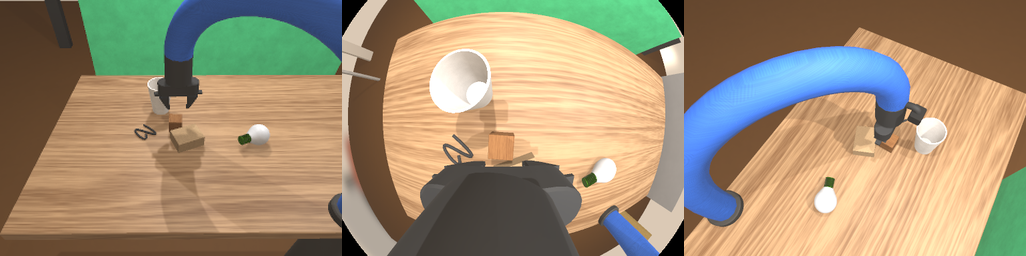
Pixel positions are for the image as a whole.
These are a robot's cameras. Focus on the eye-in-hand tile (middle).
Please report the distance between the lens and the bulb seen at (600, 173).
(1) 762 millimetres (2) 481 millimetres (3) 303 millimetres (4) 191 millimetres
(4) 191 millimetres
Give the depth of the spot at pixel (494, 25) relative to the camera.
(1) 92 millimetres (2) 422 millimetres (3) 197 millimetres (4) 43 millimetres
(3) 197 millimetres
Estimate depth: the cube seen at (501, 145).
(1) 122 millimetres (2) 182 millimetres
(2) 182 millimetres
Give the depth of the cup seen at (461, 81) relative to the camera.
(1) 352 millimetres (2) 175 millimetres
(2) 175 millimetres
